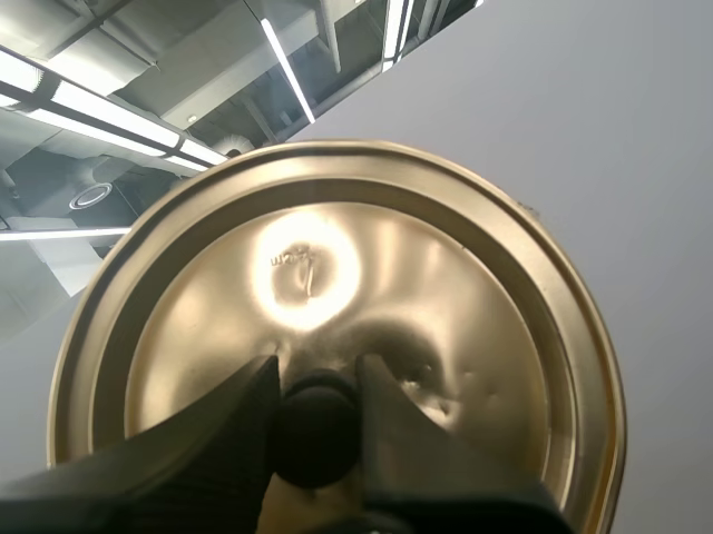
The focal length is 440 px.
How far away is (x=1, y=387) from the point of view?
38.6cm

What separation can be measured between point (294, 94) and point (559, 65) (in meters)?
2.66

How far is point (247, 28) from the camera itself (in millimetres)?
2169

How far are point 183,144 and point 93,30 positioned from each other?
1082 millimetres

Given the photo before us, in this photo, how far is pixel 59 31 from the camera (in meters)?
1.72

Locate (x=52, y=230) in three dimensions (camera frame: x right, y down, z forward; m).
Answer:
(-1.468, -0.166, 2.020)

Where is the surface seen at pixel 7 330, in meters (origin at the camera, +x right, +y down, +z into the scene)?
(-1.508, 0.275, 1.810)

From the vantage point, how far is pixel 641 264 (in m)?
0.37

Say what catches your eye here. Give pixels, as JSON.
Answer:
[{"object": "gold lid", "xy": [446, 289]}]

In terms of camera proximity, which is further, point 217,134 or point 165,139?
point 217,134

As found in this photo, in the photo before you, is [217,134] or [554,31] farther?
[217,134]

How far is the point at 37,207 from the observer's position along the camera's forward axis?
2.06 metres

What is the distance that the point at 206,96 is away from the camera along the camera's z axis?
249.6cm

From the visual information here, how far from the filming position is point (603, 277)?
37.1cm

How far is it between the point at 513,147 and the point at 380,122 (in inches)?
4.58

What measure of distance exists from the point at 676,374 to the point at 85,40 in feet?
7.52

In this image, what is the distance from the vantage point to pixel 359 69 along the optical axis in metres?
2.97

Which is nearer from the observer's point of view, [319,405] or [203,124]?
[319,405]
